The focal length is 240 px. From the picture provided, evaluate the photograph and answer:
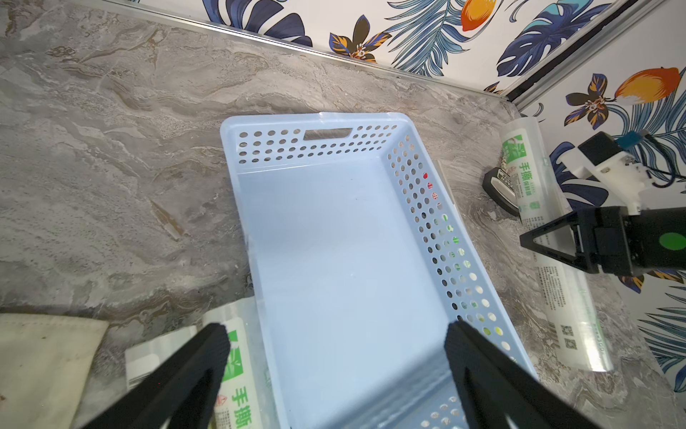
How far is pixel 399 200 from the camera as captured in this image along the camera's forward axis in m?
0.378

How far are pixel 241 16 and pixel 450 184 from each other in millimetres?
465

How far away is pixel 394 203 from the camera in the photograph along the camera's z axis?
0.377 meters

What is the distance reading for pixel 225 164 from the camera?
0.300 metres

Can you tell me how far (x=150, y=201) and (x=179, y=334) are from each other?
14.0 cm

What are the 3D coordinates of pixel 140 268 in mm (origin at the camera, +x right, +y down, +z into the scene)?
(-189, 59, 229)

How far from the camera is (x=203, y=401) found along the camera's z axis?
0.274 feet

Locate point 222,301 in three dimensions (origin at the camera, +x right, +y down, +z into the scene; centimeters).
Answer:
(-11.7, 9.4, 24.3)

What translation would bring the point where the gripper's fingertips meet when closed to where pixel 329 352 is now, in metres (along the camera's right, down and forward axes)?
(-0.010, 0.103, 0.167)

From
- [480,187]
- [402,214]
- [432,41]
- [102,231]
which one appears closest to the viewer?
[102,231]

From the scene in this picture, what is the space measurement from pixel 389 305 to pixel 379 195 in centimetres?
14.9

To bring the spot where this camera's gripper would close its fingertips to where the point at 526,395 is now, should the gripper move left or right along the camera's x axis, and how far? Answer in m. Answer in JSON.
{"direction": "right", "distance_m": 0.048}

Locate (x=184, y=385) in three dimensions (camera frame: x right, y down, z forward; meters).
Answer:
(-0.047, 0.052, 0.073)

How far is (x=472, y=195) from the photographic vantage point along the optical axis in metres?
0.456

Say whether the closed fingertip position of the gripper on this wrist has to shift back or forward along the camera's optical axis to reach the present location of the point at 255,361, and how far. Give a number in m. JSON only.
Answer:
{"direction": "forward", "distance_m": 0.101}

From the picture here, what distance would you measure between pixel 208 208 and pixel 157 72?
0.194m

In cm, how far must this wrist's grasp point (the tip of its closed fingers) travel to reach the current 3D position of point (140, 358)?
17.4

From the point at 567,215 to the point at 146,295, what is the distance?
1.497 feet

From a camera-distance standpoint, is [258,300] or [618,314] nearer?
[258,300]

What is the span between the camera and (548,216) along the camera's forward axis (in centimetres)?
32.2

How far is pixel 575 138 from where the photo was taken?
654 millimetres

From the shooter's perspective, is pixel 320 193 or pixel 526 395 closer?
pixel 526 395

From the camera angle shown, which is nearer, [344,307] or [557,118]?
[344,307]

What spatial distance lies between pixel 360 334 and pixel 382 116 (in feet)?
0.855

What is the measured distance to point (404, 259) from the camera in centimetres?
34.3

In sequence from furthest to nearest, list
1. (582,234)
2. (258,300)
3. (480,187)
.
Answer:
1. (480,187)
2. (582,234)
3. (258,300)

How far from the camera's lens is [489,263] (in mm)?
401
